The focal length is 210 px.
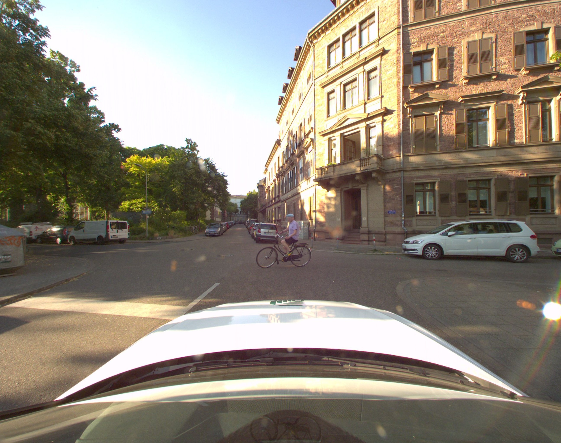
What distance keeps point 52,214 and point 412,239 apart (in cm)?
3889

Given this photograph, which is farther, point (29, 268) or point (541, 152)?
point (541, 152)

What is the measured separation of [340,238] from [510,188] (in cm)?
949

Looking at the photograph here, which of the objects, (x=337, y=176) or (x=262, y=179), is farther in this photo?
(x=262, y=179)

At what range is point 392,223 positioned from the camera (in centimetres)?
1300

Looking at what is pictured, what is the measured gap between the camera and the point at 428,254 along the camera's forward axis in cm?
886

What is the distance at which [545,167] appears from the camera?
10980 millimetres

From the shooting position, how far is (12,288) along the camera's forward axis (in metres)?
4.99

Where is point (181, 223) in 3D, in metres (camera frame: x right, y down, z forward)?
(-14.08, 0.39, 28.86)

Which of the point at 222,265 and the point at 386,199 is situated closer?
the point at 222,265

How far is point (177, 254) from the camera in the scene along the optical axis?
10268 millimetres

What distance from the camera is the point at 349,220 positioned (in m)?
16.1

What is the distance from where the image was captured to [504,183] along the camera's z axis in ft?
37.2

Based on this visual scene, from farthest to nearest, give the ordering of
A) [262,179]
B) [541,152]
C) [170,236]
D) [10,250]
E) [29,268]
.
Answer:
[262,179] > [170,236] > [541,152] > [29,268] > [10,250]

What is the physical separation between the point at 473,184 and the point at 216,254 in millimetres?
15006

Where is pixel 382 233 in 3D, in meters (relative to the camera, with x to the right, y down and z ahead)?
(6.20, 0.82, 13.27)

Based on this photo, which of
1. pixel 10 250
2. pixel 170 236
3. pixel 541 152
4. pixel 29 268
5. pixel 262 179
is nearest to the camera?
pixel 10 250

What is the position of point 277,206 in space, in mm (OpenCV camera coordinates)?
(-1109, -2274, 33853)

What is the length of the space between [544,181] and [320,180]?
1233cm

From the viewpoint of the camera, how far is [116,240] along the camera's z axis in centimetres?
1702

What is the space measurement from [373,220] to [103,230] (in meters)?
20.3

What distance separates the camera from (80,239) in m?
17.1

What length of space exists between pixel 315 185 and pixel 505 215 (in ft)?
37.1
